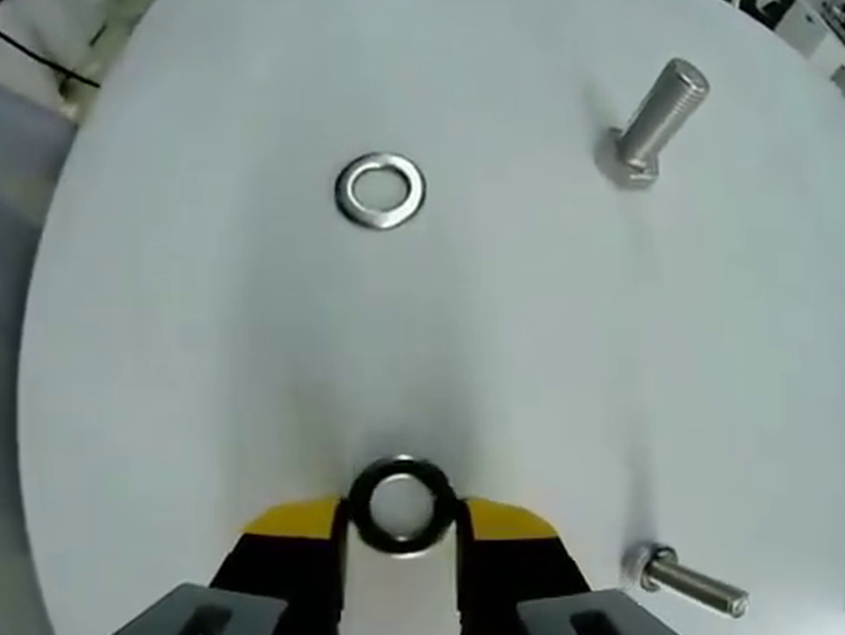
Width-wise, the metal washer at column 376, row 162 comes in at 0.035 m.
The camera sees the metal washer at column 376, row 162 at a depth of 0.150 m.
